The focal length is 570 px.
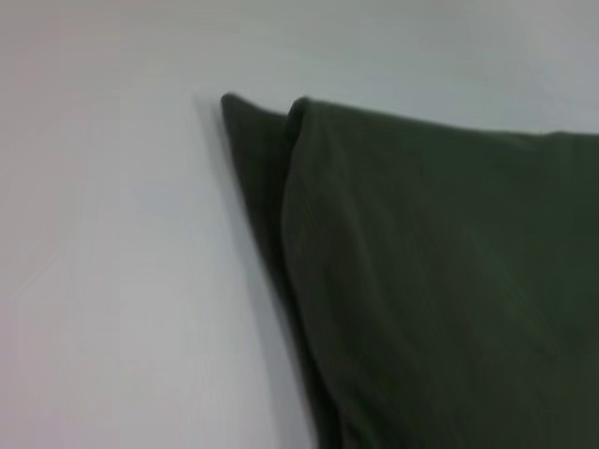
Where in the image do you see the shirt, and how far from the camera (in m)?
[440,281], 0.290 m

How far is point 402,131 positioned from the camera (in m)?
0.360

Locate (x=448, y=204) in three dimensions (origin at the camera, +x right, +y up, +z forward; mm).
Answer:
(91, 14, 333)

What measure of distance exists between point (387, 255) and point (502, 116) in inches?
8.31

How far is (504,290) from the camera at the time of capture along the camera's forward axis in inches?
12.05

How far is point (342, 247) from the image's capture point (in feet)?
0.889

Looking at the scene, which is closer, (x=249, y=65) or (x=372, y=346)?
(x=372, y=346)

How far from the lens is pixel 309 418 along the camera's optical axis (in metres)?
0.228

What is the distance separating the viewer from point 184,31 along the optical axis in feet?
1.117

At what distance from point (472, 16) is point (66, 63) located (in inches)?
14.94

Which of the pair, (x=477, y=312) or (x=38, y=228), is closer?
(x=38, y=228)

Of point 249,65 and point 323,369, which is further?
point 249,65

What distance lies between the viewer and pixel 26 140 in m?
0.252

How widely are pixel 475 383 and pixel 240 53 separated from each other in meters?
0.229

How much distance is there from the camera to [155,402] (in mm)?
207

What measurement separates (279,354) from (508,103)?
0.315m

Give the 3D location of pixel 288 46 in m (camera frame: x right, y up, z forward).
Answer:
(-0.003, 0.119, 0.376)

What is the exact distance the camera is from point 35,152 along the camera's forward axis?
25.0cm
